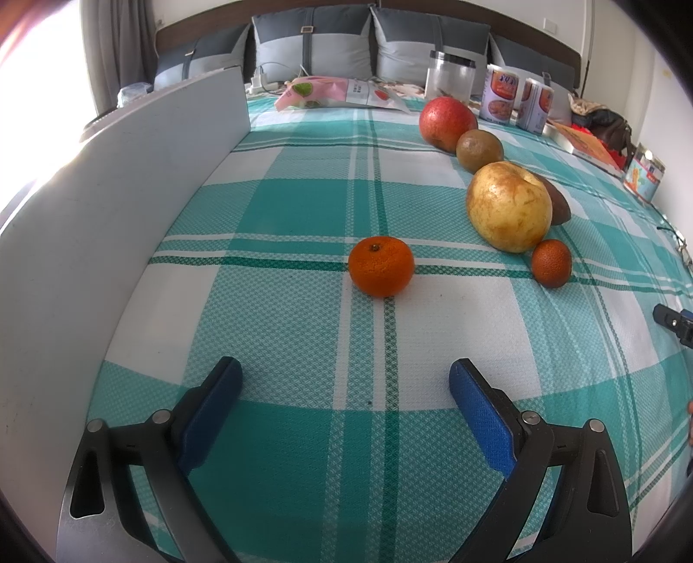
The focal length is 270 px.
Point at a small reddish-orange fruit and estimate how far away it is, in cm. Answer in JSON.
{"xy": [381, 263], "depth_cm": 12.6}
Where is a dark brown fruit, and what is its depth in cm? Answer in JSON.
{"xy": [480, 147], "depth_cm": 20.0}
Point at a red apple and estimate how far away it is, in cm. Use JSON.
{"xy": [446, 118], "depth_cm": 22.2}
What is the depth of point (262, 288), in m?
0.143
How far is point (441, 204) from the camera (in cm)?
19.2
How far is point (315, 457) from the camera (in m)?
0.091
